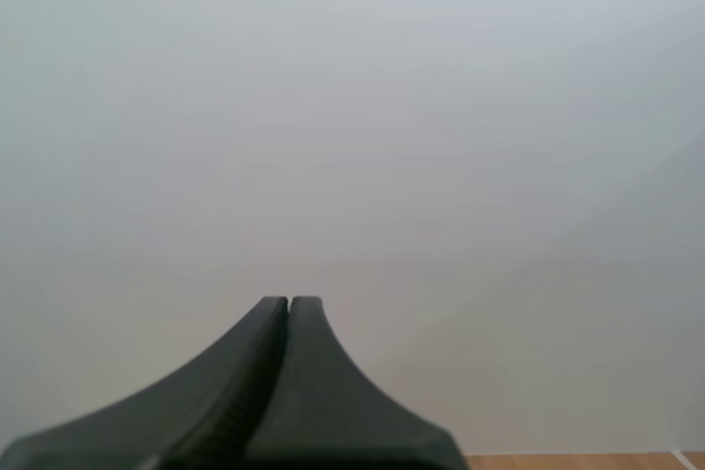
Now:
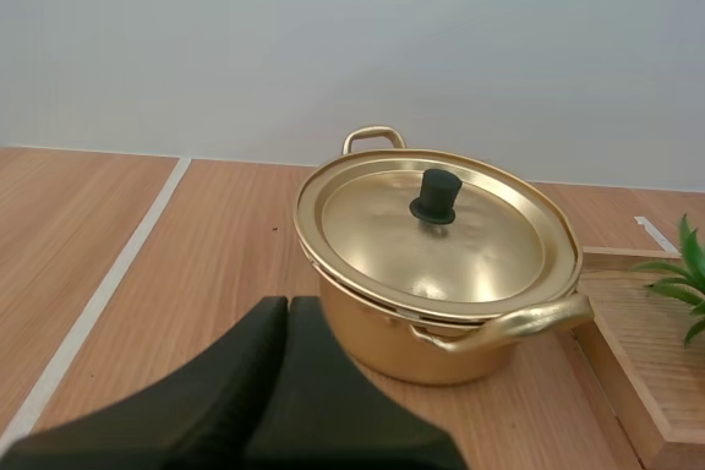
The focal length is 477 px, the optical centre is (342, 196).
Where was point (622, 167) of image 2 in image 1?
[559, 436]
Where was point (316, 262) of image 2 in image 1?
out of view
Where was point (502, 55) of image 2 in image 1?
[449, 367]
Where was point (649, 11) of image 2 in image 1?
[543, 331]
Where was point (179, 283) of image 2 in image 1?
out of view
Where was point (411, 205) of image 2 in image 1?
out of view
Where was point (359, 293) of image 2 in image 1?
out of view
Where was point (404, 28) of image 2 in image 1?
[378, 355]
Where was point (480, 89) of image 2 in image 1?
[438, 390]
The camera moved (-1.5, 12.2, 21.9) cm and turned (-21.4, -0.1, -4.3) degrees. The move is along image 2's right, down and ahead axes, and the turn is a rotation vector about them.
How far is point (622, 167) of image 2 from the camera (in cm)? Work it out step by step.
Match in image 1: (559, 436)
Lens distortion: small
Corrected for the turn = (559, 436) rotated by (21.4, 0.1, 4.3) degrees = (526, 254)
Disparity in x = 526 - 622 = -96 px
Pixels from centre = 526 - 342 = 184 px
Depth = (focal length * move right - pixels from centre * move ahead) / disparity = (477 * (-1.5) - 184 * 21.9) / (-96) = (-715.5 - 4029.6) / (-96) = -4745.1 / (-96) = 49.4 cm
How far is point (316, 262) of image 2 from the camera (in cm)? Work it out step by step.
Match in image 1: out of view, so can't triangulate
Depth by eye ~ 25.1 cm
